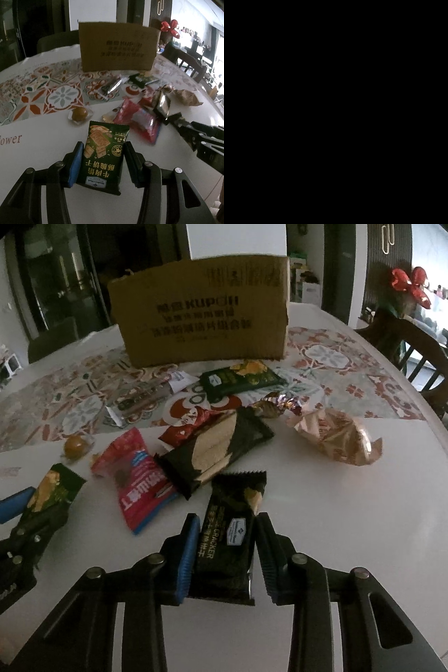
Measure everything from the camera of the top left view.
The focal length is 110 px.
Between the spot at pixel 160,165 and the spot at pixel 125,34, the one closer to the camera is the spot at pixel 160,165.
Between the spot at pixel 125,168 and the spot at pixel 142,54, the one closer to the camera is the spot at pixel 125,168.
Between the spot at pixel 78,159 and the spot at pixel 92,48, the one closer to the camera is the spot at pixel 78,159.
The distance from the camera to the spot at pixel 86,166 is four inches.
The vector from the spot at pixel 78,159 to the spot at pixel 125,34 has a length of eleven inches.
A string stretched from the spot at pixel 142,54 to the spot at pixel 160,165 would measure eleven inches.
